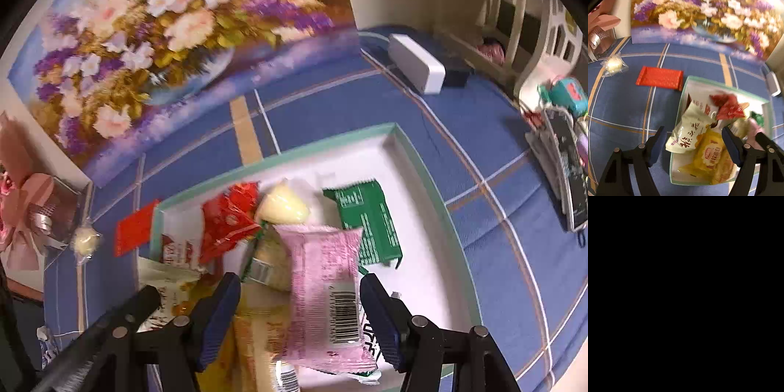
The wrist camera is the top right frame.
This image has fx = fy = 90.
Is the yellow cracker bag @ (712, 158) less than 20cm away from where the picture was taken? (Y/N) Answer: Y.
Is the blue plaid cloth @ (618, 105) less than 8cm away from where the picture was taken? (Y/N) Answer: N.
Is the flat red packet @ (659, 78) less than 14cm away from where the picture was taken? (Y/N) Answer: N.
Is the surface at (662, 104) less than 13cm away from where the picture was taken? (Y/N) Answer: N.
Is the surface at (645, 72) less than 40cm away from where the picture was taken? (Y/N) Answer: Y.
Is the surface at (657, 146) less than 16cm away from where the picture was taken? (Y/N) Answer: Y.
